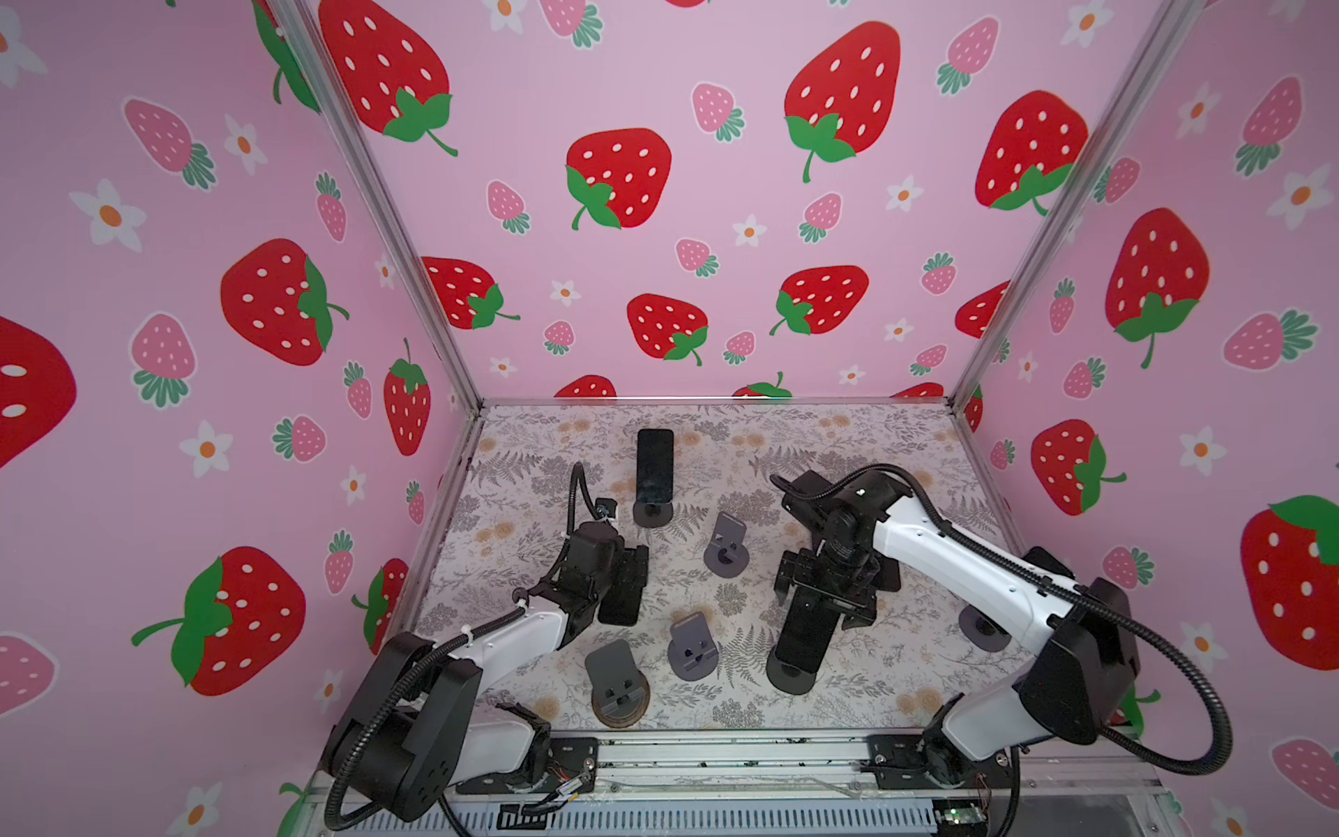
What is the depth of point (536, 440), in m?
1.16
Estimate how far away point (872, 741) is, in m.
0.77
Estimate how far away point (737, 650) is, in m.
0.86
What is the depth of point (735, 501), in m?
1.06
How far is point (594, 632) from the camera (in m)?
0.88
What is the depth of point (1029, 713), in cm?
47.9
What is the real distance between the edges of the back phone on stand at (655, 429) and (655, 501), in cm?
14.0
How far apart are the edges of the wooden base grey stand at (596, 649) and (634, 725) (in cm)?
15.9
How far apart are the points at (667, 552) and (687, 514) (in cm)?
9.3
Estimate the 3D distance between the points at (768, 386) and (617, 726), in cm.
80.1
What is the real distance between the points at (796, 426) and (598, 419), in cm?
46.9
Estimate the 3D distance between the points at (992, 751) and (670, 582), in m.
0.53
